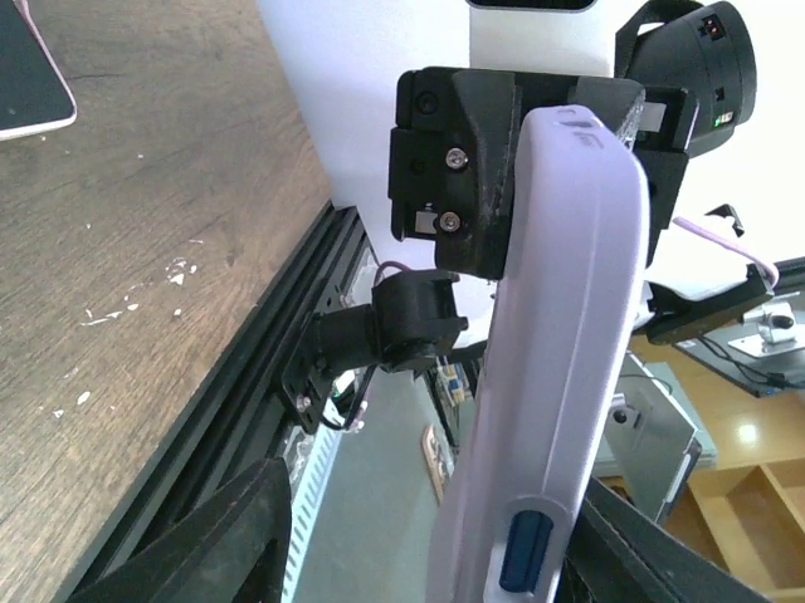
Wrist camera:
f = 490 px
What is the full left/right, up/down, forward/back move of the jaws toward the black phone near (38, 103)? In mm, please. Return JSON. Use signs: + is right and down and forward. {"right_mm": -191, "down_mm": -61, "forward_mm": 200}
